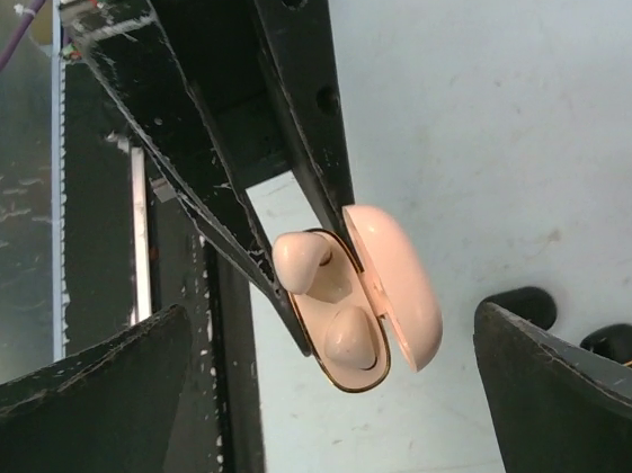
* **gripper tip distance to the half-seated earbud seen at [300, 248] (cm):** 2.5
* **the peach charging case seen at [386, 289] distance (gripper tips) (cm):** 2.4
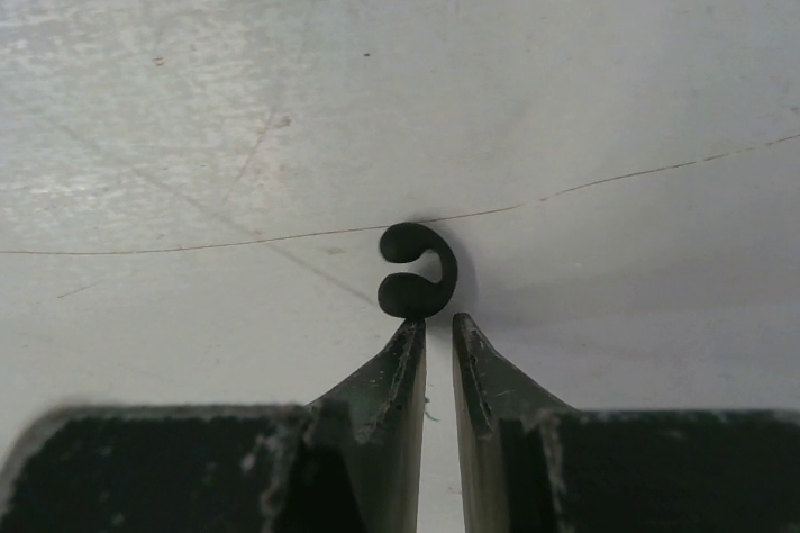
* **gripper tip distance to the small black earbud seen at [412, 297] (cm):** 1.3
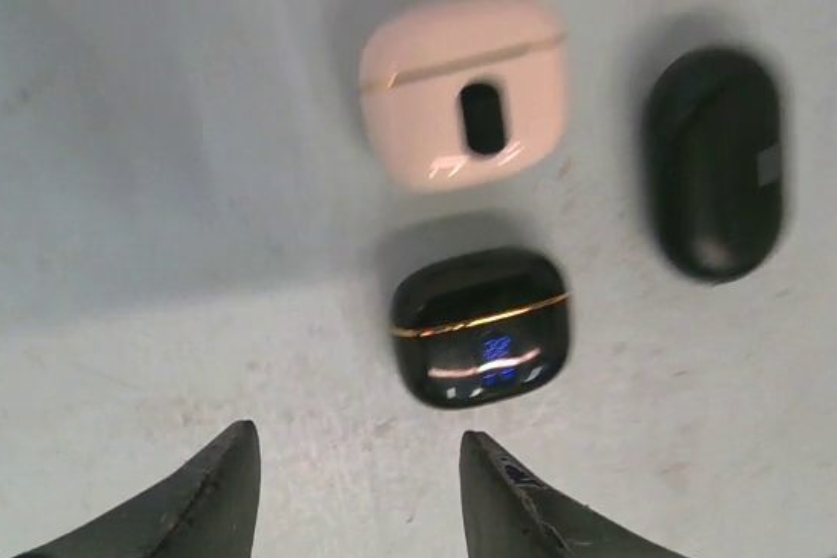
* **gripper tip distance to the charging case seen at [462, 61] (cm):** 9.6
